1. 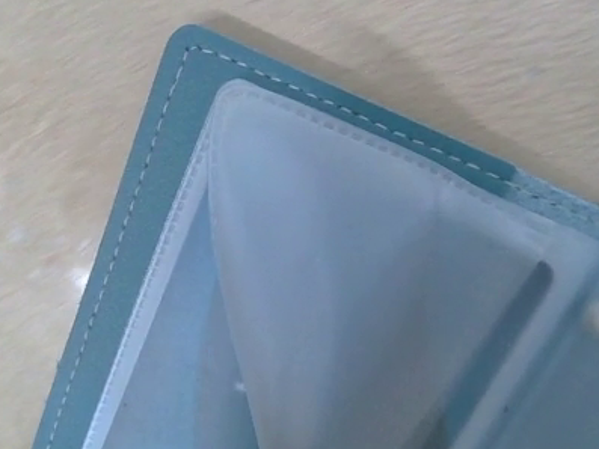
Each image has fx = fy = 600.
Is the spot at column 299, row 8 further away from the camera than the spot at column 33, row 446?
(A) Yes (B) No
(B)

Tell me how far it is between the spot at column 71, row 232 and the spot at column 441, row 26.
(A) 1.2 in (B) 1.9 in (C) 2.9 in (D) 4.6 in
(C)

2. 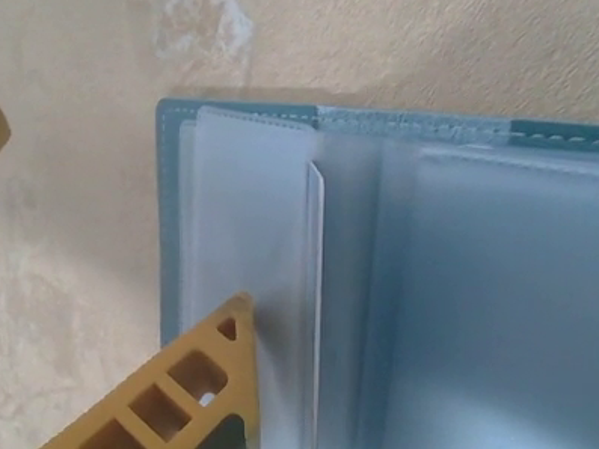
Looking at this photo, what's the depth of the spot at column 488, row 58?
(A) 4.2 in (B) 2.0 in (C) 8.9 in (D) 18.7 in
(A)

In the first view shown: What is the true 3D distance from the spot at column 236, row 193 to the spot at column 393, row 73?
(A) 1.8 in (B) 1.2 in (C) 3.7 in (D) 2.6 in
(B)

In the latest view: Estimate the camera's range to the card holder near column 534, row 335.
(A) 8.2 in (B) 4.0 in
(B)

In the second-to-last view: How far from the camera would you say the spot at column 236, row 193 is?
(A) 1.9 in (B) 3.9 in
(B)

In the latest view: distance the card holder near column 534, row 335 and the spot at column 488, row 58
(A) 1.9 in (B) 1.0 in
(A)

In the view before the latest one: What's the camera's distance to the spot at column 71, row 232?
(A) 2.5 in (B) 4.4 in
(B)

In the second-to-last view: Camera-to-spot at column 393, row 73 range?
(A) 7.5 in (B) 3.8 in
(B)

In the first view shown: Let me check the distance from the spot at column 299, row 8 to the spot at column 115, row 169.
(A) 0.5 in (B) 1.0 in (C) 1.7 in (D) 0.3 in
(C)

